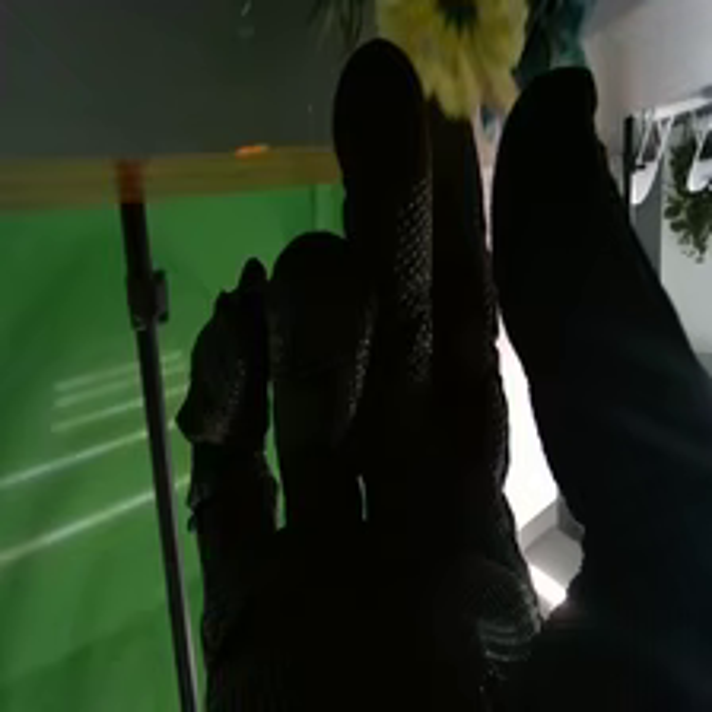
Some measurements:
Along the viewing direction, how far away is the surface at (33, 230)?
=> That's 98cm.
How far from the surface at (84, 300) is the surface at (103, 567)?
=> That's roughly 46cm.
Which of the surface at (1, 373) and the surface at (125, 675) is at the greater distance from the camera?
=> The more distant is the surface at (125, 675).
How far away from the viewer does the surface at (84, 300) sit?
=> 104cm, roughly.
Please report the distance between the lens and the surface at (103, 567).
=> I'd say 109cm.
